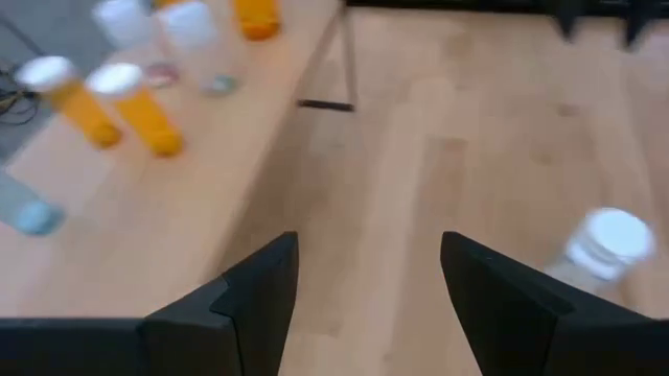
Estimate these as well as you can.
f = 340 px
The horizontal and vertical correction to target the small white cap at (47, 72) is 18.4 centimeters to the left and 5.4 centimeters up.
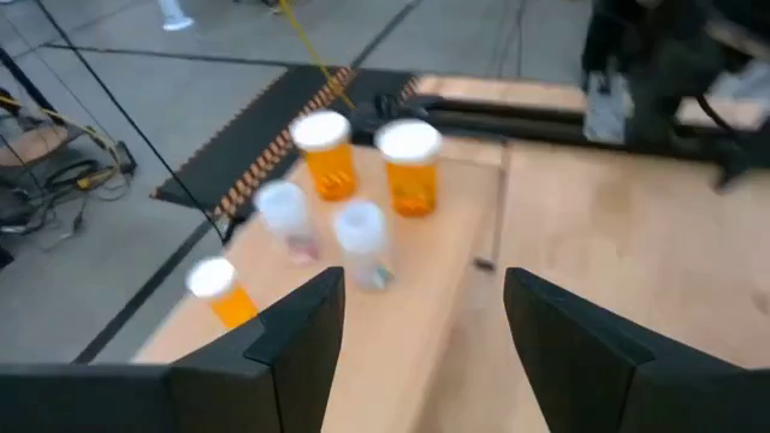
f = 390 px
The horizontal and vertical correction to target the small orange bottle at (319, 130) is 6.6 centimeters to the left and 1.6 centimeters up.
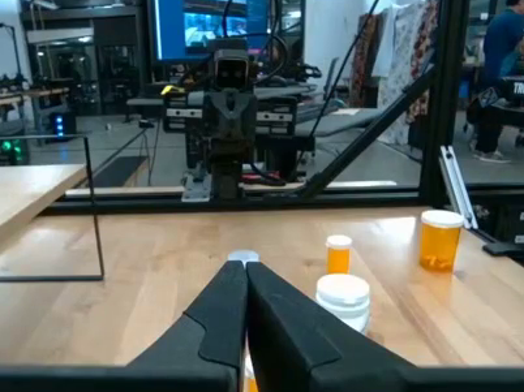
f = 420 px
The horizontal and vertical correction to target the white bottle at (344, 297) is 9.4 centimeters to the right and 10.9 centimeters down.
